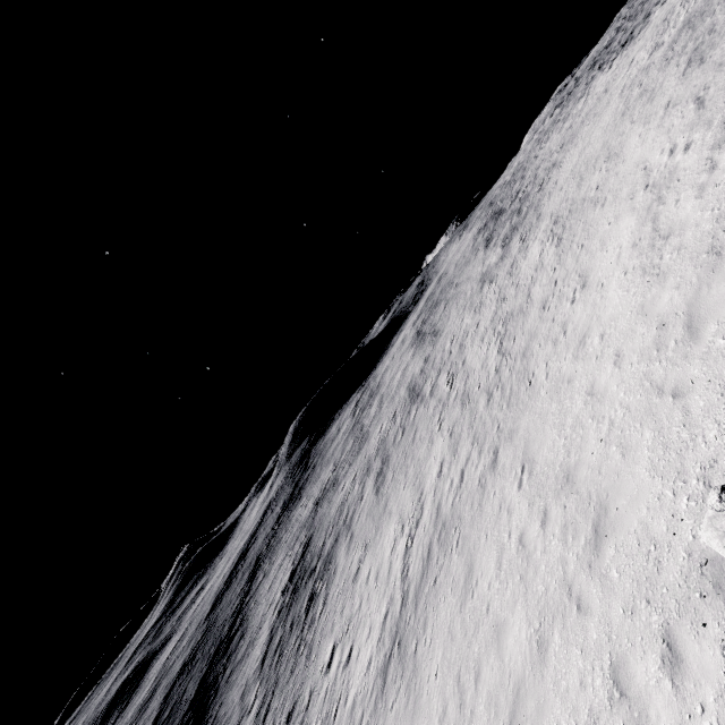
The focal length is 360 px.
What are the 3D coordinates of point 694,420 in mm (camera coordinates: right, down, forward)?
(5421, 951, 5910)

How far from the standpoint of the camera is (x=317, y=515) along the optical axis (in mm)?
42875

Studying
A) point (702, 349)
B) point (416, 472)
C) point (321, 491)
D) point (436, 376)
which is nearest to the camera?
point (702, 349)

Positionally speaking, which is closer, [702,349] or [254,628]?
[702,349]

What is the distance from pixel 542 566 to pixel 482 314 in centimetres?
1939

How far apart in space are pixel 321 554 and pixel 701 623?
34.1m

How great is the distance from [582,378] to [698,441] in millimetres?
4344

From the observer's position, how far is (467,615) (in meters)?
10.8

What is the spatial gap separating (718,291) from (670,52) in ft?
55.7

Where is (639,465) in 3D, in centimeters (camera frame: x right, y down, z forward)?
(512, 189, 670)

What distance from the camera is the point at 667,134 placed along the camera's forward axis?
459 inches

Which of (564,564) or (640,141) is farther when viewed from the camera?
(640,141)

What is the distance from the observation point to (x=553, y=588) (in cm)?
768

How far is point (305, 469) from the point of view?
70.5 m

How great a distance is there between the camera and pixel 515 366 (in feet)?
50.3

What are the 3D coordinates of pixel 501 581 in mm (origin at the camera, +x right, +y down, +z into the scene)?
(3735, 5900, 9758)

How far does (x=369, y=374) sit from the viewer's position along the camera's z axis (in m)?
79.7

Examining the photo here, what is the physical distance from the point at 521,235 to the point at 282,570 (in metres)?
43.5

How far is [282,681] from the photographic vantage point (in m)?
27.2

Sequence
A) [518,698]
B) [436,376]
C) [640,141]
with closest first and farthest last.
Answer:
[518,698], [640,141], [436,376]

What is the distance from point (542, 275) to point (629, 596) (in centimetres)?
1485

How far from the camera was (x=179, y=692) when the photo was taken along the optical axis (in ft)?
158
